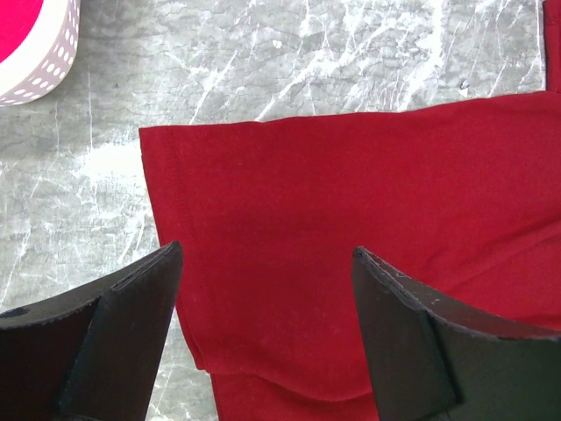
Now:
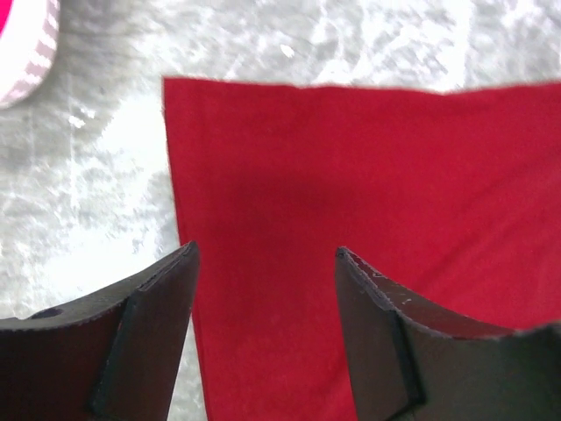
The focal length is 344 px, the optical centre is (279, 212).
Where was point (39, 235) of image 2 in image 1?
[62, 214]
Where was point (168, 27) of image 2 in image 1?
[172, 29]
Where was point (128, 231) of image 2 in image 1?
[141, 210]
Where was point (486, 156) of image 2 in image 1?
[473, 132]
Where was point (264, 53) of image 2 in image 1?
[257, 47]
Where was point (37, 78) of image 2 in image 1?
[62, 73]
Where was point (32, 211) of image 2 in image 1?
[57, 193]
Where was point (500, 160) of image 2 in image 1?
[488, 135]
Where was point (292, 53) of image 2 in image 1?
[282, 46]
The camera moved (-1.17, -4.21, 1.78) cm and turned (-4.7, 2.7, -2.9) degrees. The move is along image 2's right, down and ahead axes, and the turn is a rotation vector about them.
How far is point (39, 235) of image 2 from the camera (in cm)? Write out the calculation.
Same point in image 1: (62, 214)
Lens distortion: small
Without the rotation = (62, 214) rotated by (4.7, -2.7, 2.9) degrees = (39, 174)
Disparity in y = 174 - 235 = -61 px
Pixels from centre = 174 - 212 = -38 px
Depth = (focal length * move down - pixels from centre * move ahead) / disparity = (344 * (-4.21) - (-38) * 1.78) / (-61) = (-1448.24 - (-67.64)) / (-61) = -1380.6 / (-61) = 22.6 cm
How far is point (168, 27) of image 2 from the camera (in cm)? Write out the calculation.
Same point in image 1: (172, 29)
Lens distortion: small
Without the rotation = (172, 29) rotated by (4.7, -2.7, 2.9) degrees = (159, -18)
Disparity in y = -18 - 27 = -45 px
Pixels from centre = -18 - 212 = -230 px
Depth = (focal length * move down - pixels from centre * move ahead) / disparity = (344 * (-4.21) - (-230) * 1.78) / (-45) = (-1448.24 - (-409.4)) / (-45) = -1038.84 / (-45) = 23.1 cm
